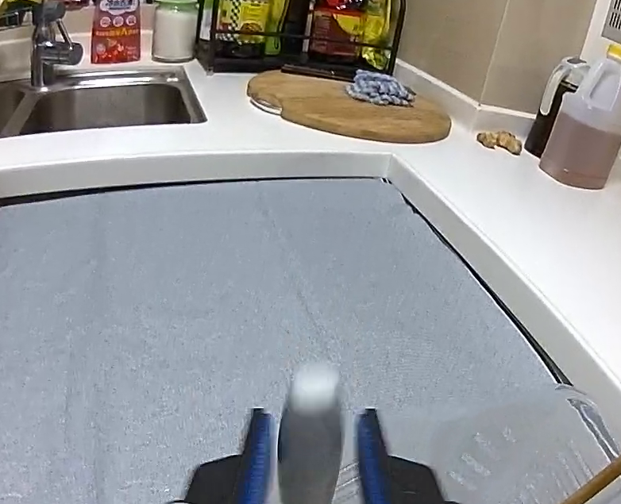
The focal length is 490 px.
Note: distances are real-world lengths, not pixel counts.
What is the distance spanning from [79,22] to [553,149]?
3.192 feet

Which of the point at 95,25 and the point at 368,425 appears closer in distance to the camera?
the point at 368,425

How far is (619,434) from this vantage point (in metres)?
0.33

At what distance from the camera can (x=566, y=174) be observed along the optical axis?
72.0 cm

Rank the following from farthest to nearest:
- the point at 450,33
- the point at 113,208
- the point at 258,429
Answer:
the point at 450,33
the point at 113,208
the point at 258,429

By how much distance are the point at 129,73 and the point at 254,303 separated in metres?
0.69

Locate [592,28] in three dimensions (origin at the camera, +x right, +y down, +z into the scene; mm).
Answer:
(534, -444, 752)

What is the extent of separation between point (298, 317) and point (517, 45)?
64.6 centimetres

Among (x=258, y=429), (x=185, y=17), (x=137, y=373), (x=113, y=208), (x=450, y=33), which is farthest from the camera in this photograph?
(x=185, y=17)

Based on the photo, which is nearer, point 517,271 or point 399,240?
point 517,271

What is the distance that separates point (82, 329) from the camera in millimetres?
368

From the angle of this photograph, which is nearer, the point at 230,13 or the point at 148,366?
the point at 148,366

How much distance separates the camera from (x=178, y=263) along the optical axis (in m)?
0.46

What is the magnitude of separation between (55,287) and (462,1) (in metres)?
0.82

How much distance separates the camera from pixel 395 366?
15.37 inches

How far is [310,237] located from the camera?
52.9cm

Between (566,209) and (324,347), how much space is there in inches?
17.51

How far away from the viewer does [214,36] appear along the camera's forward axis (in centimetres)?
88.9

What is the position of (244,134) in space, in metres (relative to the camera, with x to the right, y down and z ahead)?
(-0.088, -0.159, 0.641)

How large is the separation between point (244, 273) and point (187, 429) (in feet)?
0.60

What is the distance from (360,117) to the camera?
0.73 metres

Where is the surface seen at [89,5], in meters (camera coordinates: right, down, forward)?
(-0.475, -0.547, 0.886)

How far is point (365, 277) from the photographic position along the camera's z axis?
48.3 centimetres
